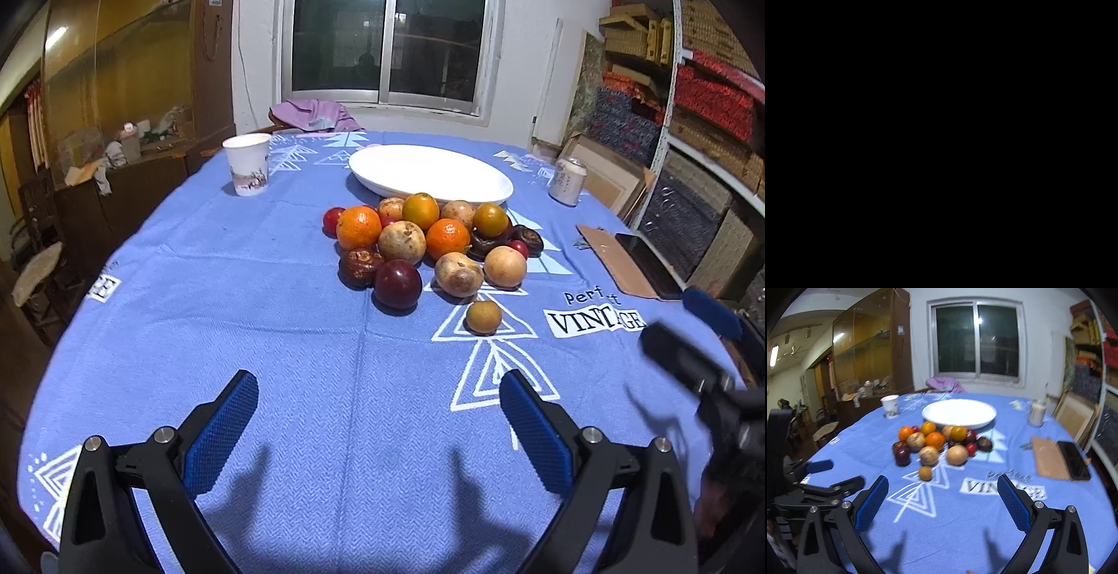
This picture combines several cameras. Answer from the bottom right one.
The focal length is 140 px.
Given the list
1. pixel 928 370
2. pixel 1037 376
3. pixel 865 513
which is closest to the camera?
pixel 865 513

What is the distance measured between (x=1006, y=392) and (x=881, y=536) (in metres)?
1.652

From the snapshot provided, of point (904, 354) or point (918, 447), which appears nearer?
point (918, 447)

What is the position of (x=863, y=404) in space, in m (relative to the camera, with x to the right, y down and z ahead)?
(-0.915, -0.385, 1.312)

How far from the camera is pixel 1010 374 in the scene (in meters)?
1.384

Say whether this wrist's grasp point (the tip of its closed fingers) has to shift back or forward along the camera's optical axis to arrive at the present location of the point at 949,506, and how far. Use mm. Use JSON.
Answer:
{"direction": "forward", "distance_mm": 63}

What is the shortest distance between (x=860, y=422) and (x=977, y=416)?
47.6 centimetres

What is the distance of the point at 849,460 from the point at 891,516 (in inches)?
8.55

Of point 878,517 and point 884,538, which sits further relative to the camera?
point 878,517

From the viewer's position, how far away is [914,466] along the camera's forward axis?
283mm

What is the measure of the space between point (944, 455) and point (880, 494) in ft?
0.754

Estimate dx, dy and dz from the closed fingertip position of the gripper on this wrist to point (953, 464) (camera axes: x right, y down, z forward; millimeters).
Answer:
(20, 18, 149)

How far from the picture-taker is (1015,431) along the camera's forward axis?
396mm

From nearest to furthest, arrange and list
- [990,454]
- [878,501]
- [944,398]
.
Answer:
[878,501] < [990,454] < [944,398]

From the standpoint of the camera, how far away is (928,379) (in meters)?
1.340

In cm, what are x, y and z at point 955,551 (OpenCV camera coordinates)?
(1.5, 14.7, 12.9)

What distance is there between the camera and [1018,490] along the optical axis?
80 millimetres

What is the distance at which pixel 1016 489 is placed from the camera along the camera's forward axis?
82 millimetres

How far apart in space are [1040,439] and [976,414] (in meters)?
0.250

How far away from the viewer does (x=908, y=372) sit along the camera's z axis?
4.836ft

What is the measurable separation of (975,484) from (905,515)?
132 millimetres

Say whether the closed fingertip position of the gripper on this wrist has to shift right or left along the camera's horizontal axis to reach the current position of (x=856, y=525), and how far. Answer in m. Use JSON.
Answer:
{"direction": "left", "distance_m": 0.050}

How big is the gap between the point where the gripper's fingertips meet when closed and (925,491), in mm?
110

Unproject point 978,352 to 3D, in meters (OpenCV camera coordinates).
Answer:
(0.416, -1.018, 1.342)

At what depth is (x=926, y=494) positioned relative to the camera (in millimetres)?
214

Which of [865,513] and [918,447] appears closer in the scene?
[865,513]

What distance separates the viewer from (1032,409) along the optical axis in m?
0.405
